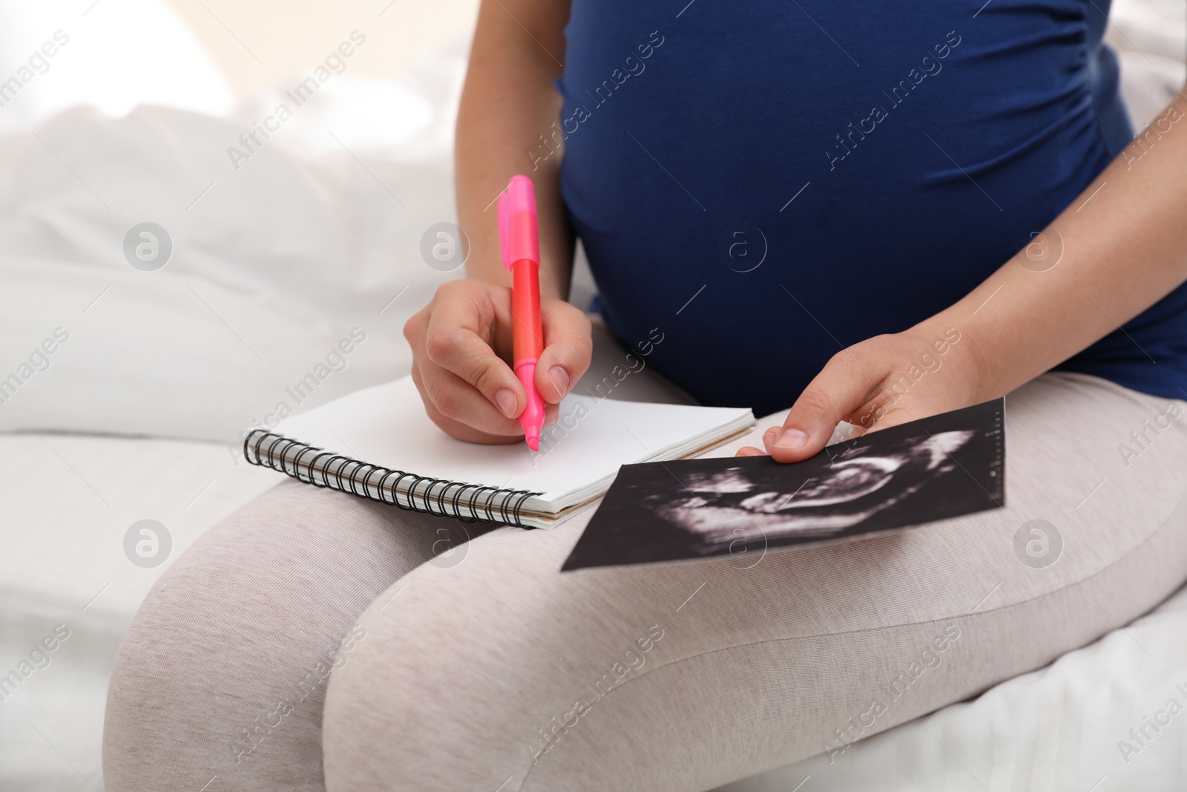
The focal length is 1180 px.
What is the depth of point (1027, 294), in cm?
58.8
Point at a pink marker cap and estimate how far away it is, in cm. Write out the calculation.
Pixel: (519, 222)
Edge pixels: (518, 174), (519, 260)
Span in pixels = sqrt((519 - 518)^2 + (260 - 174)^2) = 86 px
True span: about 4.6 cm
Depth = focal length * true span / span in pixels = 1180 * 4.6 / 86 = 63.1 cm
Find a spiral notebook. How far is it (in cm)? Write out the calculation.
Pixel: (475, 473)
Edge pixels: (243, 455), (753, 423)
Span in pixels = sqrt((753 - 243)^2 + (455 - 423)^2) = 511 px
True span: about 25.3 cm
Depth = focal length * true span / span in pixels = 1180 * 25.3 / 511 = 58.4 cm
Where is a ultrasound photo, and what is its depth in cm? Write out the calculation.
Pixel: (800, 495)
Edge pixels: (583, 534), (1003, 456)
Span in pixels = sqrt((1003 - 583)^2 + (534 - 456)^2) = 427 px
True span: about 16.9 cm
Depth = focal length * true span / span in pixels = 1180 * 16.9 / 427 = 46.7 cm
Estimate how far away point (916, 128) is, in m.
0.621
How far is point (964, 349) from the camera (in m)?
0.571
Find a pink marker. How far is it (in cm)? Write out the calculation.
Pixel: (525, 293)
Edge pixels: (515, 177), (534, 450)
Span in pixels = sqrt((534 - 515)^2 + (450 - 177)^2) = 274 px
True span: about 14.4 cm
Depth = focal length * true span / span in pixels = 1180 * 14.4 / 274 = 62.0 cm
